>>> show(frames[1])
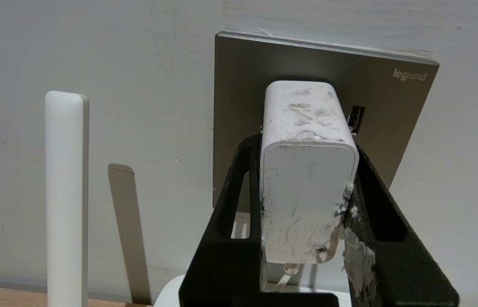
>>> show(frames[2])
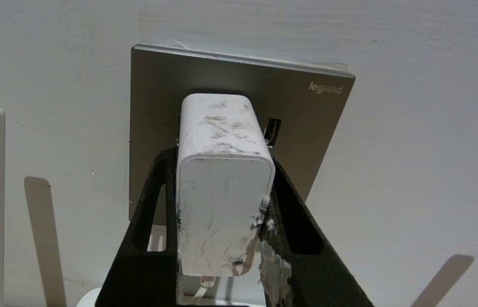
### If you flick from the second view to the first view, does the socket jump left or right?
right

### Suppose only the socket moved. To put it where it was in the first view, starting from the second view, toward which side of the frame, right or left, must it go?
right

